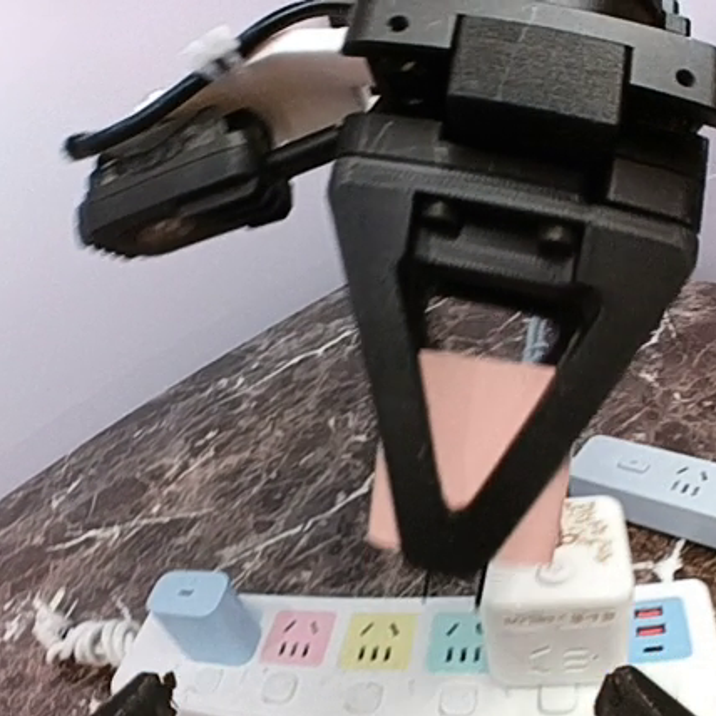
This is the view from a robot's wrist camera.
Operator: If I tell someone standing where the camera is to look left of the white power strip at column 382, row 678 to find the pale blue plug, is that correct advice?
Robot: yes
Operator: If the photo were rotated 180 degrees, which side would the pale blue plug end up on, right or left?
Robot: right
